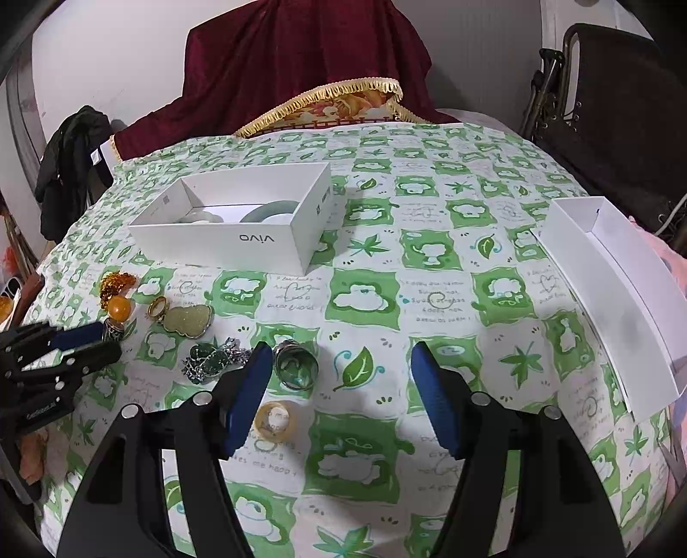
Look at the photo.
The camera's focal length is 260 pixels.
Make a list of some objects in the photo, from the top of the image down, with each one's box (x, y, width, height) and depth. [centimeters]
1. white cardboard box: [129, 163, 204, 113], 16.7 cm
2. silver ring: [274, 340, 45, 51], 13.6 cm
3. beige ring: [253, 401, 43, 42], 11.7 cm

